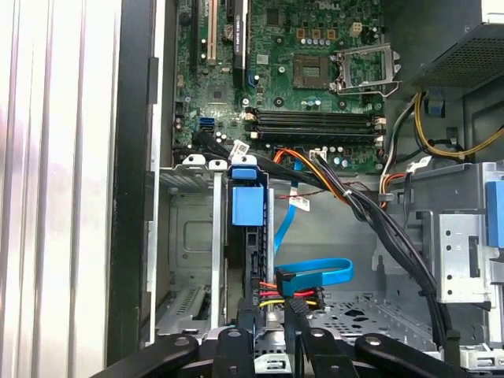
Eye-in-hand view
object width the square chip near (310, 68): 4.0cm
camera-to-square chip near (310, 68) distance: 36.8cm
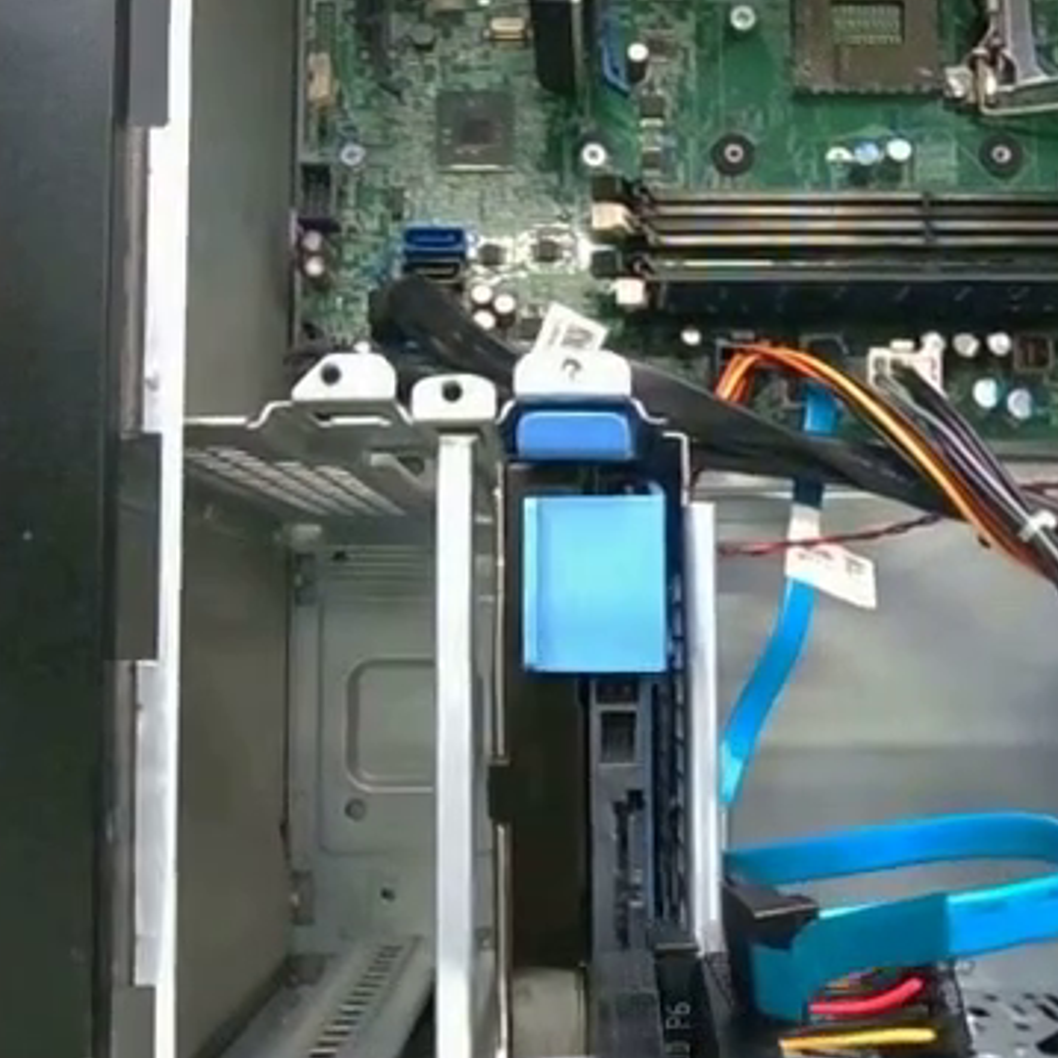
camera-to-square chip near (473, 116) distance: 32.3cm
